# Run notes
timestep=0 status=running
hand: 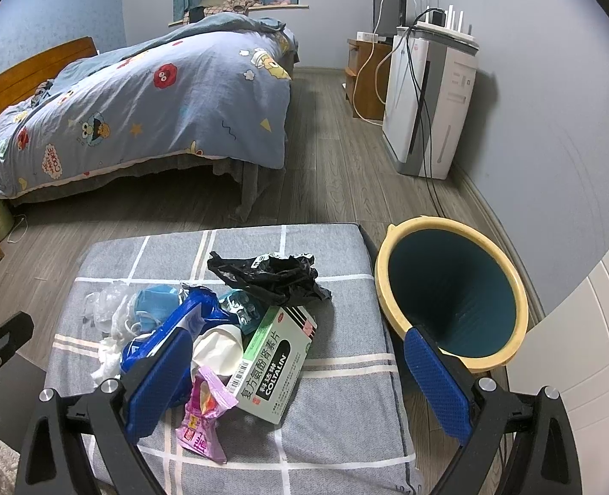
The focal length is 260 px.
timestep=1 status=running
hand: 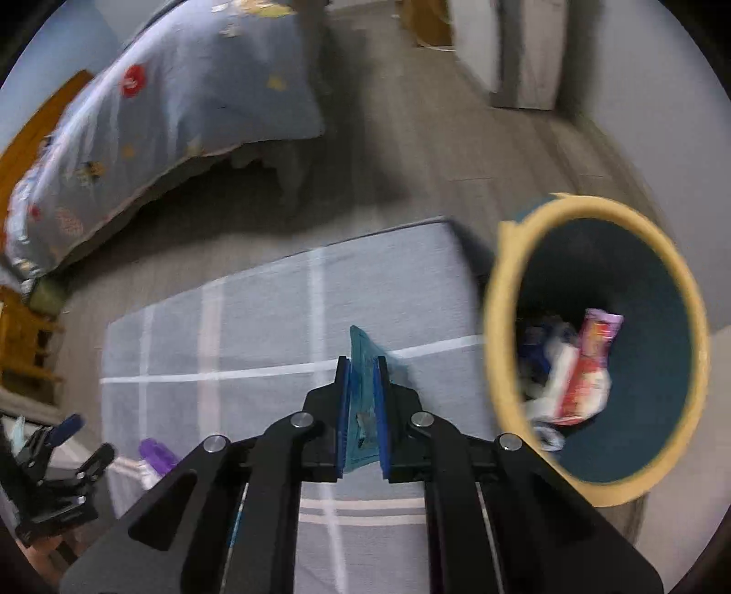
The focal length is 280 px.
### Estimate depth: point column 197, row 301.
Roughly 281 mm.

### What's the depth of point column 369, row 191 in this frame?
Roughly 580 mm.

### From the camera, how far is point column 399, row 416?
Roughly 81 mm.

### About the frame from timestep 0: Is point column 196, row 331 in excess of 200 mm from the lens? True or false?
True.

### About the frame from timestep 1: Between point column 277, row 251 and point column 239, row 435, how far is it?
Roughly 428 mm.

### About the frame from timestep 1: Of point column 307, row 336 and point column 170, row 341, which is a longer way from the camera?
Point column 170, row 341.

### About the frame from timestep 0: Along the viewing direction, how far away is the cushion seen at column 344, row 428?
Roughly 226 mm.

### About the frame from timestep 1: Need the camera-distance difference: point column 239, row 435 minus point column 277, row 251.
Roughly -356 mm.

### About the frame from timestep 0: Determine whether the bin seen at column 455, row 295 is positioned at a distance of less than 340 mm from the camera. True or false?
False.

